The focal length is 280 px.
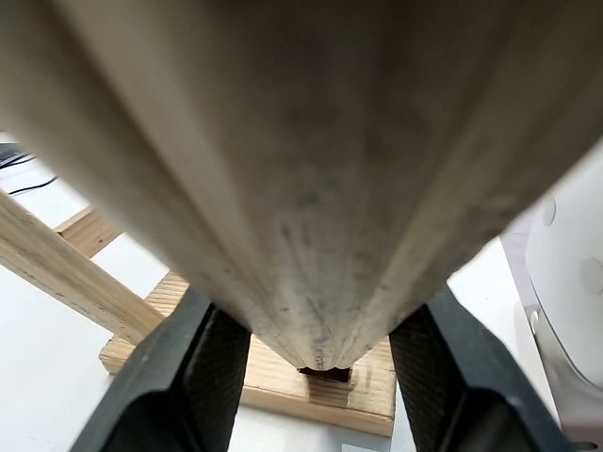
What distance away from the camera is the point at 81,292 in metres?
0.148

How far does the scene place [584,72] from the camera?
0.094ft

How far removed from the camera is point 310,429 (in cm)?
19.1

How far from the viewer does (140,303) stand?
0.593 feet

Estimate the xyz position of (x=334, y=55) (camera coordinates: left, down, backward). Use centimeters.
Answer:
(-0.3, -1.9, -2.8)

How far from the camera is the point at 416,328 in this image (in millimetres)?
67

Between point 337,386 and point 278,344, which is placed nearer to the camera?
point 278,344

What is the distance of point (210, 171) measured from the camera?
3.7cm

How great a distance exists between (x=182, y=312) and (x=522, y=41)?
0.238ft

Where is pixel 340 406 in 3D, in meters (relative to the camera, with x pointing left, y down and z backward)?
(-0.020, 0.098, -0.173)

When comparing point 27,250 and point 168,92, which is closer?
point 168,92

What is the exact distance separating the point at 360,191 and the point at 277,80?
17mm

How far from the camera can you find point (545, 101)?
3.1 centimetres

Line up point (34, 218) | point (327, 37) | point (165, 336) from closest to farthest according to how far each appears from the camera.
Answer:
point (327, 37) → point (165, 336) → point (34, 218)

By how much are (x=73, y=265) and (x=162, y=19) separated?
0.156m

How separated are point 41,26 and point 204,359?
5.7cm

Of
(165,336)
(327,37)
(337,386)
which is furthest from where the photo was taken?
(337,386)

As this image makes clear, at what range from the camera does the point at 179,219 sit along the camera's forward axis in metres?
0.043

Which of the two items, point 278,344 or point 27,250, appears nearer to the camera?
point 278,344

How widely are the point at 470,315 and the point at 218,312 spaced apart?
0.058 meters

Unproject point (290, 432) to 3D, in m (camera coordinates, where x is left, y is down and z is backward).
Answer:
(0.012, 0.126, -0.192)

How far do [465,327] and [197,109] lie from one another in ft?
0.209

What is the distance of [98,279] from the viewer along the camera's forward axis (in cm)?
15.3
